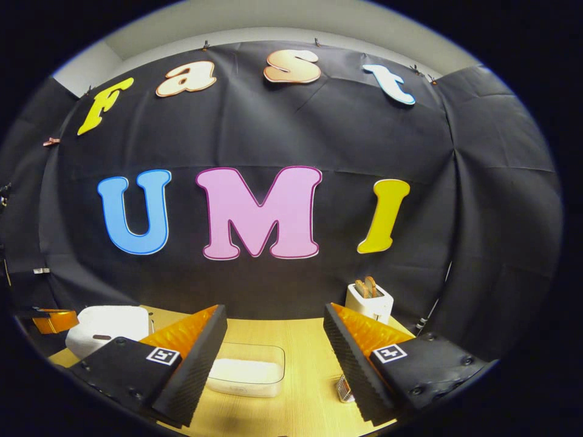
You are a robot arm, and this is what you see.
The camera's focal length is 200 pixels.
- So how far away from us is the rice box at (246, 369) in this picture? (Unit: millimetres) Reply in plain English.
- The rice box at (246, 369) sits 362 mm from the camera.
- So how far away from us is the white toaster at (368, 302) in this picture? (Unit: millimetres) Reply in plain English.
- The white toaster at (368, 302) sits 543 mm from the camera.
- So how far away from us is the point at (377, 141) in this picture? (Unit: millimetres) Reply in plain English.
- The point at (377, 141) sits 580 mm from the camera.
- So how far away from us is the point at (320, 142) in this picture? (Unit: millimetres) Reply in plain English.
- The point at (320, 142) sits 556 mm from the camera.
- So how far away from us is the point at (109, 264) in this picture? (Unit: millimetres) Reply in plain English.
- The point at (109, 264) sits 497 mm from the camera.
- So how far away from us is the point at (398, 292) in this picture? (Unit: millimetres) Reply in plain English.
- The point at (398, 292) sits 680 mm from the camera.
